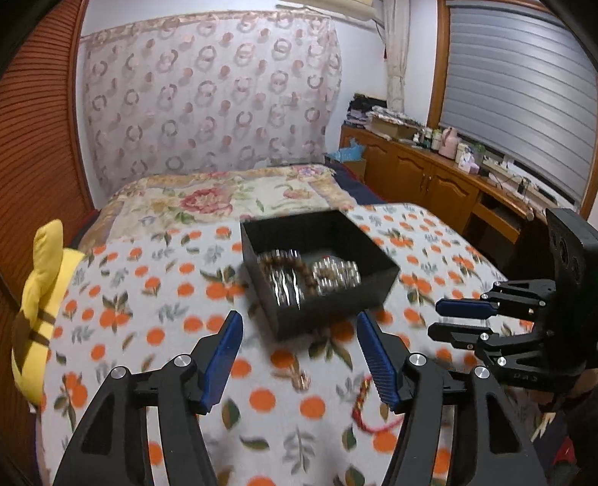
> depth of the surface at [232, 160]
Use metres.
1.956
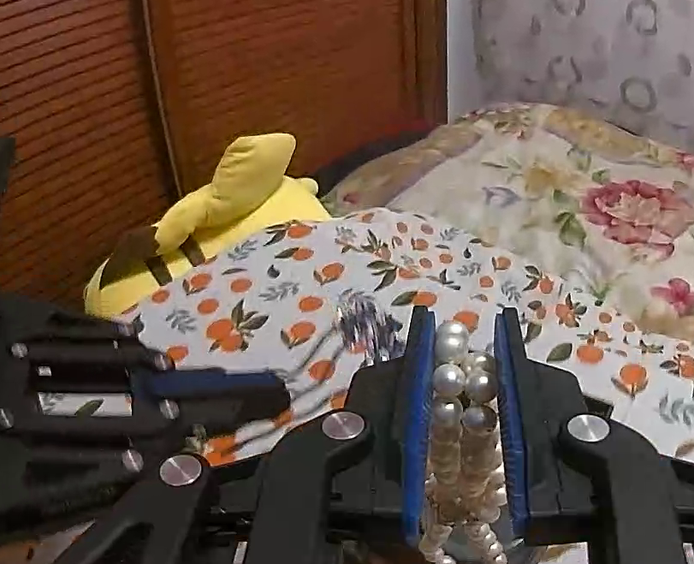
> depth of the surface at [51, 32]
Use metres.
0.695
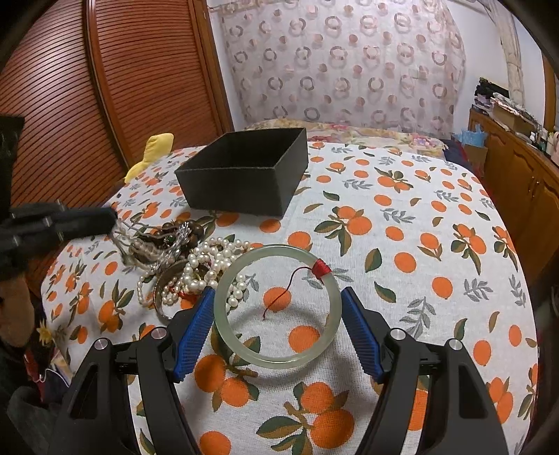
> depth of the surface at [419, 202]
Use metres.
0.211
